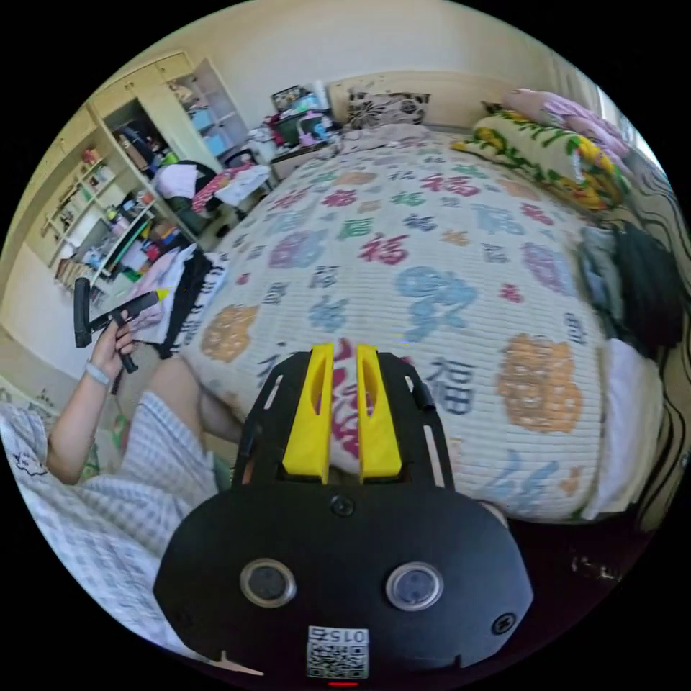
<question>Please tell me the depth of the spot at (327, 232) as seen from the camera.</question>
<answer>22.1 inches.</answer>
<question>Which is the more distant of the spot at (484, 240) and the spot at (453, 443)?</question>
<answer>The spot at (484, 240).</answer>
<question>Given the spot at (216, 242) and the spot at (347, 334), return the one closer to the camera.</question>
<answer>The spot at (347, 334).</answer>
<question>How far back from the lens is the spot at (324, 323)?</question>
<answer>16.2 inches.</answer>
